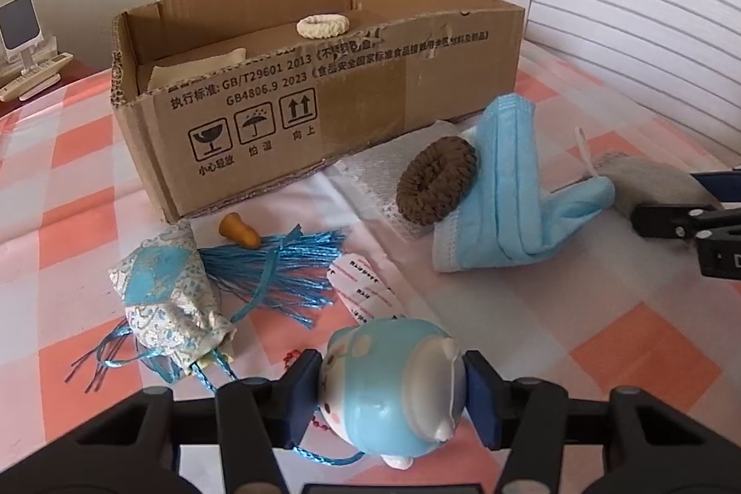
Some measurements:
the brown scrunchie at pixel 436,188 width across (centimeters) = 4.8
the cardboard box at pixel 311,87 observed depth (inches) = 8.7
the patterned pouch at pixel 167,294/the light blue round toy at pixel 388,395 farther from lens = patterned pouch
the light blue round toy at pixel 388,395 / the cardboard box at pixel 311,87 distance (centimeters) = 16.6
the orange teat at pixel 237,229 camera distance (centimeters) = 21.8
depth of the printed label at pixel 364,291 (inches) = 8.0
